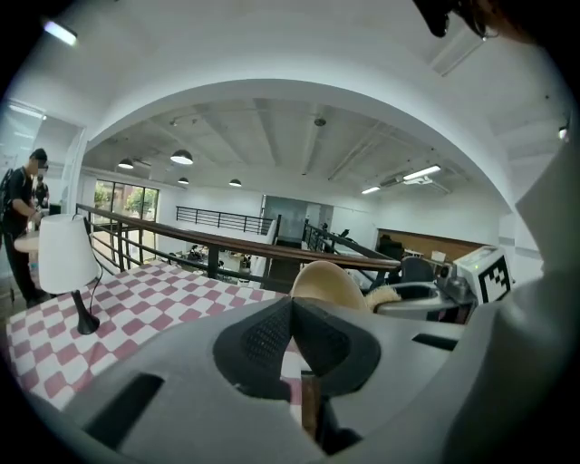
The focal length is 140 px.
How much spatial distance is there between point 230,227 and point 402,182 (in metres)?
7.052

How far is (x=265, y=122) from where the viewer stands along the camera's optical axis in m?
3.086

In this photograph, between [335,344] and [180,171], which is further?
[180,171]

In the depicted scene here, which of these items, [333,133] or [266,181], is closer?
[333,133]

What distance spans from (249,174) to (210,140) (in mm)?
2237

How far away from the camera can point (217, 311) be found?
49.0 cm

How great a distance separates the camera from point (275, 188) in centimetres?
595.7

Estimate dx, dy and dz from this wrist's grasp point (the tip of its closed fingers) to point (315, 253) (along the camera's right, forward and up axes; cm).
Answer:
(15.2, 71.2, -9.0)

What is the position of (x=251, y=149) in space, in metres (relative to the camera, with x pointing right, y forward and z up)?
(-1.421, 4.597, 2.985)

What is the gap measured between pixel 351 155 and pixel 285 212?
143.76 inches

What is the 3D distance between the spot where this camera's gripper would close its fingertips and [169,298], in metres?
0.700

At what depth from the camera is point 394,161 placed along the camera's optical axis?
10.988 ft

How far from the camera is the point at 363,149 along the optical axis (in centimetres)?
316.3

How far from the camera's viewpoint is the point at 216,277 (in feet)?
2.748

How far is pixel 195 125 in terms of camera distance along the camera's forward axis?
281.7 cm

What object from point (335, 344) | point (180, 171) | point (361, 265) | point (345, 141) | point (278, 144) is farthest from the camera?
point (180, 171)

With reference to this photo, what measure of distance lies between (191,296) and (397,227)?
644.1 centimetres

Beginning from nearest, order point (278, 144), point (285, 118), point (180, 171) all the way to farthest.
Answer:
point (285, 118)
point (278, 144)
point (180, 171)

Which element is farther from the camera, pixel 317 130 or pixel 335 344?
pixel 317 130

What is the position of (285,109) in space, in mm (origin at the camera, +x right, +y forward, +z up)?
(-82, 2464, 2685)

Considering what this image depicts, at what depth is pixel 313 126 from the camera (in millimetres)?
2854

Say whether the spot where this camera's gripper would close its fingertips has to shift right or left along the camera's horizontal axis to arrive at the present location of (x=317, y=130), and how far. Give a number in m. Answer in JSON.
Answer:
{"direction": "right", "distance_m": 0.685}

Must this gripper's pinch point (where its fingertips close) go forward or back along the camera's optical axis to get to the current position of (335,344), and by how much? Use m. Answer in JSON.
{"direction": "back", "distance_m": 0.049}

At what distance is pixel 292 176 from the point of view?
19.127ft

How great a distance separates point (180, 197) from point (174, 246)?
102.43 inches

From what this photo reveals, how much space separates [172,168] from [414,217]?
9643 mm

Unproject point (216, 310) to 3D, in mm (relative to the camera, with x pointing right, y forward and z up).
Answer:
(-313, 494, -344)
